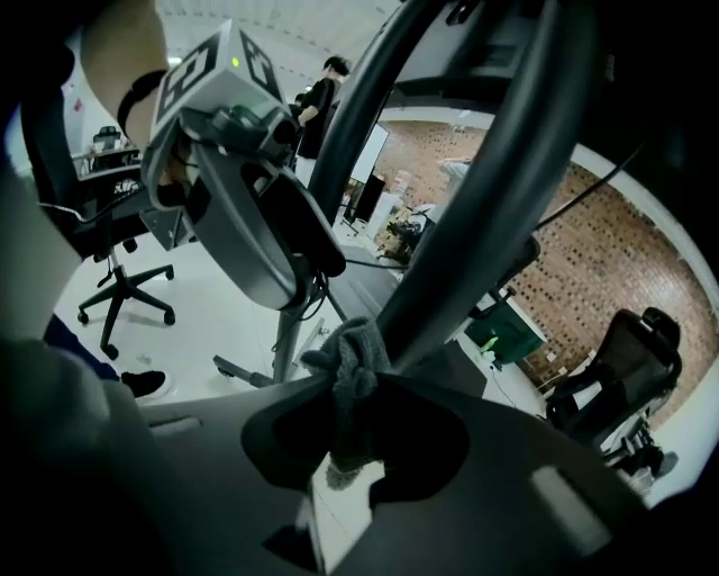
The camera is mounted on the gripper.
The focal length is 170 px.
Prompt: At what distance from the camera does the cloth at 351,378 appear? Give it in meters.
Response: 0.095 m.

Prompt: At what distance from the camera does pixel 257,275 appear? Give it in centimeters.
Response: 6.6 cm.

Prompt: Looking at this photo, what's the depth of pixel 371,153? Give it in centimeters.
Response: 224.5 cm.

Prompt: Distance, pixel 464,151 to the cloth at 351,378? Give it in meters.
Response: 3.462 m.

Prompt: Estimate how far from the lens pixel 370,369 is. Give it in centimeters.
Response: 10.1 cm.

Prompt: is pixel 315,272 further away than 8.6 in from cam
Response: No.

